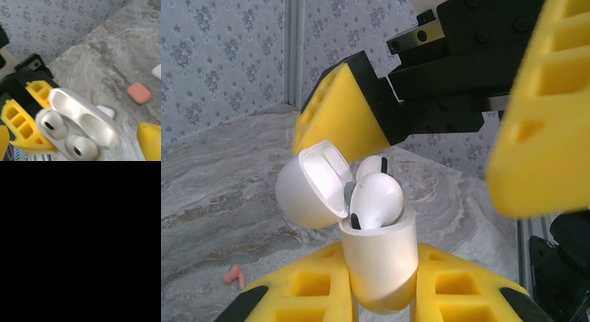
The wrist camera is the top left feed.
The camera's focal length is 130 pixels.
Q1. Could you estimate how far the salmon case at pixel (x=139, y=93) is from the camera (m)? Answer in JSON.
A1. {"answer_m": 0.350}

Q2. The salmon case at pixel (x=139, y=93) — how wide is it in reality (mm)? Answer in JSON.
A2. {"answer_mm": 59}

